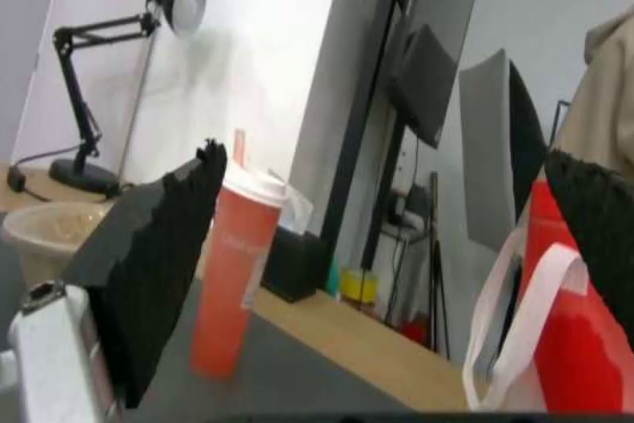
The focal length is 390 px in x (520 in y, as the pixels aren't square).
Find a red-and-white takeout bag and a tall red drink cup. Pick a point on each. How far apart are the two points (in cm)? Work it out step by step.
Red-and-white takeout bag: pixel (579, 320), depth ≈ 24.9 cm
Tall red drink cup: pixel (230, 270), depth ≈ 44.7 cm
Gap across the image ≈ 28.9 cm
Depth gap = 44.7 − 24.9 = 19.8 cm
Total distance = √(gap across the image² + depth gap²) = √(28.9² + 19.8²) = 35.0 cm
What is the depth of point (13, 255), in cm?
49.2
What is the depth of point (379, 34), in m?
1.044
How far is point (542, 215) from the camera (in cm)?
29.8
